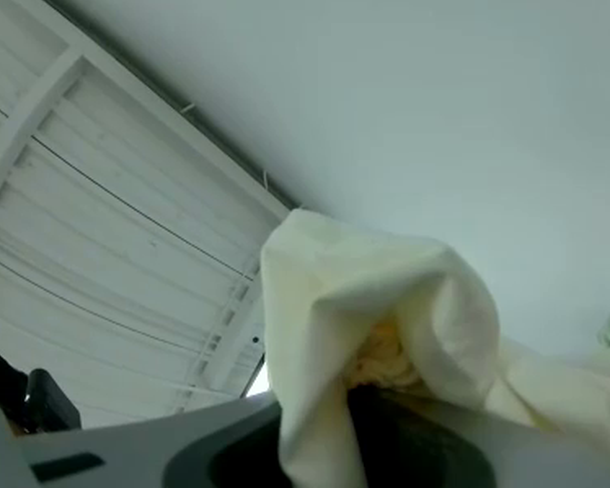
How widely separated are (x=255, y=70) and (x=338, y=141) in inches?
15.91

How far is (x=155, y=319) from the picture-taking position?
4.511 feet

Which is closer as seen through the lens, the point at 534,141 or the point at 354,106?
the point at 534,141

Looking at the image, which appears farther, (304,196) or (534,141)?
(304,196)

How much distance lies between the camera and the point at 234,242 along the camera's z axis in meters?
1.619

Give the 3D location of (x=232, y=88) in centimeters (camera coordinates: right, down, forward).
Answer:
(-31.7, -65.7, 95.7)

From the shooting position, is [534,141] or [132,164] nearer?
[534,141]

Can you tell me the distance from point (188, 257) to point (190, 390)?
0.967 meters

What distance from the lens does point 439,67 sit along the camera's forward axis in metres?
0.463

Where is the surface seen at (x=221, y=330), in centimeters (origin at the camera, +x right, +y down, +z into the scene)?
(-59.7, 59.5, 163.1)

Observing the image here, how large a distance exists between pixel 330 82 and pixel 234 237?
3.801 ft

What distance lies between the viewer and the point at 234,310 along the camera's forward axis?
167.8cm

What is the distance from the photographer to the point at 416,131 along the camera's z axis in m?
0.670

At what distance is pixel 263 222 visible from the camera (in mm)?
1724

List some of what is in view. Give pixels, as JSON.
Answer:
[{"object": "cloth", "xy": [364, 341]}]

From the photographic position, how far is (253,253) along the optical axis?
5.622 feet

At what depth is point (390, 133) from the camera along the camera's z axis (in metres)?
0.740

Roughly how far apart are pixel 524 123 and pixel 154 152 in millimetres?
1602
